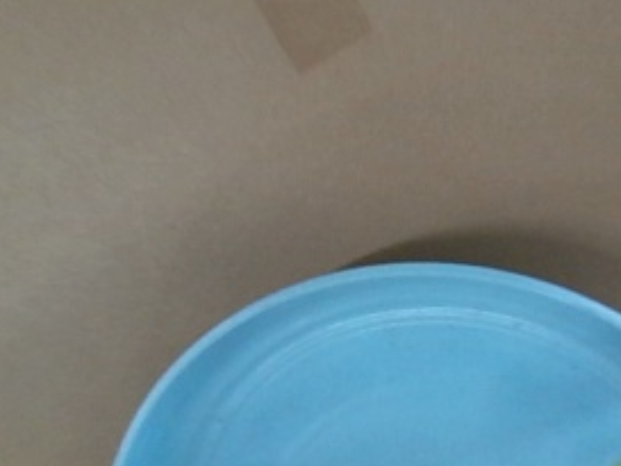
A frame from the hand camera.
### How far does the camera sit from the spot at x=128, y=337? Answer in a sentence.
Its depth is about 0.272 m.

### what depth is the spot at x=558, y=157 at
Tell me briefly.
Roughly 0.228 m from the viewpoint.

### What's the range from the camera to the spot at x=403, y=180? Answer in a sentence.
I'd estimate 0.241 m.

